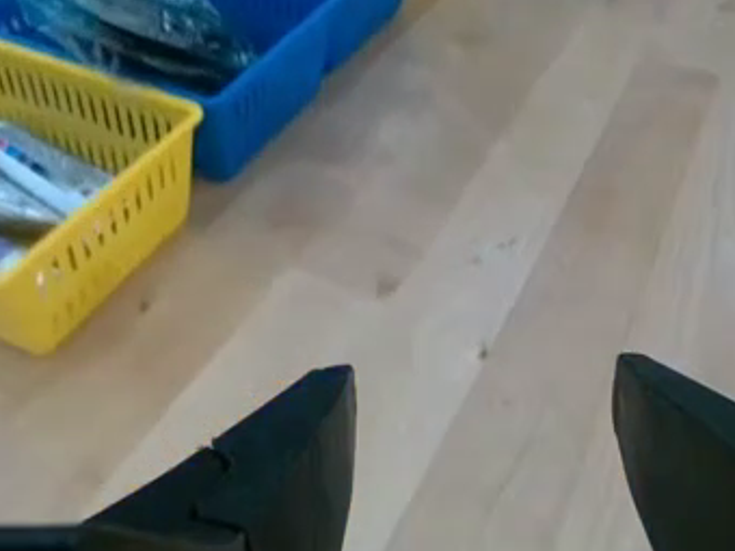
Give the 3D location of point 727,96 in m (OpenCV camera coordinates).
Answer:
(0.211, -0.105, 0.391)

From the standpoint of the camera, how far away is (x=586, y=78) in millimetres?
406

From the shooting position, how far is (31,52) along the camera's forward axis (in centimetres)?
31.7

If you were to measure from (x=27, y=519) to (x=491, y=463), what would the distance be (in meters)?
0.154

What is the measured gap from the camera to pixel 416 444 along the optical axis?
9.78 inches

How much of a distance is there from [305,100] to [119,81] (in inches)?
4.30

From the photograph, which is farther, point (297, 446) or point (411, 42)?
point (411, 42)

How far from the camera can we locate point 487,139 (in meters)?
0.366

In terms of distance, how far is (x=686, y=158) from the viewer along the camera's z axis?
353 mm

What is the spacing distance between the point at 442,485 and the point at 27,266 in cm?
15.6

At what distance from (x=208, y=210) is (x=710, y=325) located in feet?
0.747

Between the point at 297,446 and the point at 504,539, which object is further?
the point at 504,539

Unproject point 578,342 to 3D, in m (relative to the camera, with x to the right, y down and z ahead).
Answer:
(0.085, 0.027, 0.276)

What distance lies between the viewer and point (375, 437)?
0.251m

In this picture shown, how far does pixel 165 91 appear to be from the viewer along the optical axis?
306mm

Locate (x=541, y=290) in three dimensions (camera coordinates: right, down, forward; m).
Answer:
(0.075, 0.006, 0.295)

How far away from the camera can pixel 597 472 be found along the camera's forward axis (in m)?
0.239

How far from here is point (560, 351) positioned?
27.3 cm

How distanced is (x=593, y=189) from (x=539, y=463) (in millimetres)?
154

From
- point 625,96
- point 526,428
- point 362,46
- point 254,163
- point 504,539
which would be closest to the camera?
point 504,539

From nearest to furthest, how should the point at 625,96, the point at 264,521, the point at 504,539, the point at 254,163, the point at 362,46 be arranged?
the point at 264,521 < the point at 504,539 < the point at 254,163 < the point at 625,96 < the point at 362,46

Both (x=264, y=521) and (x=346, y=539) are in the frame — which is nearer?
(x=264, y=521)

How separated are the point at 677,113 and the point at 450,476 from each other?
0.259 meters
